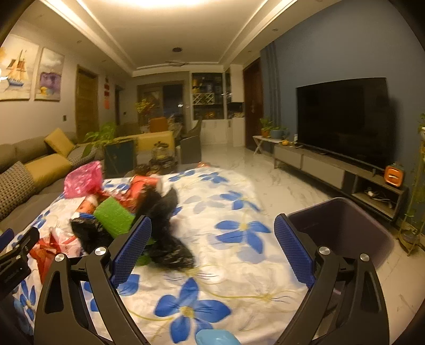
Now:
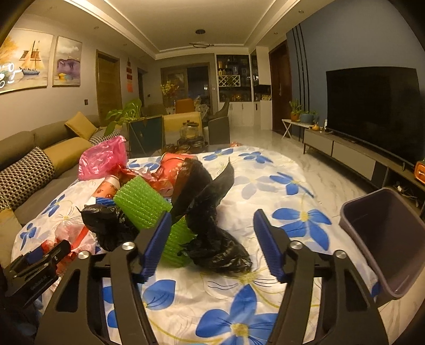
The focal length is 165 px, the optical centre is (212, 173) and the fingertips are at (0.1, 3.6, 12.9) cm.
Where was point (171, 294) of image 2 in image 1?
[136, 284]
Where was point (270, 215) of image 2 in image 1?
[213, 226]
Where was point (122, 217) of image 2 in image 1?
[100, 227]
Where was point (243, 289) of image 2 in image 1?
[188, 280]
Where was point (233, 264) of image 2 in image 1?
[180, 262]
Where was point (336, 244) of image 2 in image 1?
[271, 248]
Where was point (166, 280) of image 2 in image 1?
[133, 274]
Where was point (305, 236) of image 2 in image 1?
[241, 242]
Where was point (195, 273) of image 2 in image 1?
[154, 268]
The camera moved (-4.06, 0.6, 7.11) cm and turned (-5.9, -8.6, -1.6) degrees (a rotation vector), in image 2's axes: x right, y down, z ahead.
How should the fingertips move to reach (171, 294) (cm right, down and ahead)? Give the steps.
In image 1: (136, 284)
Lens distortion: too large to triangulate
Estimated depth ≈ 14.2 cm
Right of the camera ≈ -4.6 cm
Down from the camera ≈ 13.3 cm
From the fingertips = (right, down, depth) − fingertips = (-4.6, 13.3, 14.2) − (0.1, 3.6, 12.9) = (-4.7, 9.7, 1.3) cm
Between the fingers? no
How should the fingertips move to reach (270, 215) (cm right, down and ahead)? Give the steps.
In image 1: (213, 226)
Lens distortion: too large to triangulate
Estimated depth ≈ 23.0 cm
Right of the camera ≈ 8.6 cm
Down from the camera ≈ 6.2 cm
From the fingertips = (right, down, depth) − fingertips = (8.6, 6.2, 23.0) − (0.1, 3.6, 12.9) = (8.5, 2.6, 10.1) cm
Between the fingers? no
